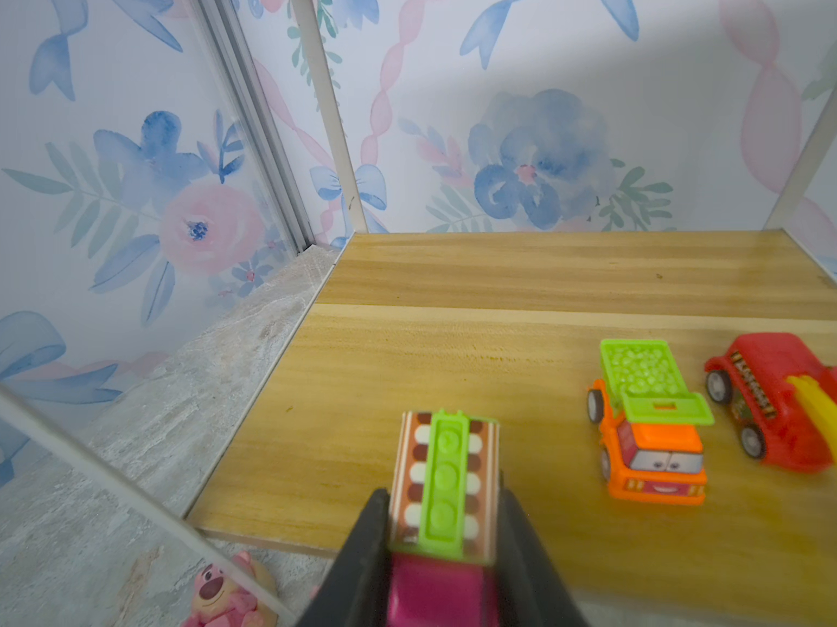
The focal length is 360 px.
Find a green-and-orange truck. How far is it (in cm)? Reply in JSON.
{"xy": [647, 427], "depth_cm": 11.6}
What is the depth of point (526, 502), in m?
0.13
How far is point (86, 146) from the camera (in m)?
0.39
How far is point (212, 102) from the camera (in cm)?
48.5
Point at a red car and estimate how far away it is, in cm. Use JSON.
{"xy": [766, 398], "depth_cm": 12.7}
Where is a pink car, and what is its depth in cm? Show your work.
Location: (444, 455)
Edge pixels: (389, 519), (496, 519)
Size in the image = 496 - 389 = 107 px
Actual size ≈ 2.4 cm
Depth = focal length · actual size / size in the image = 360 · 2.4 / 107 = 8.1 cm
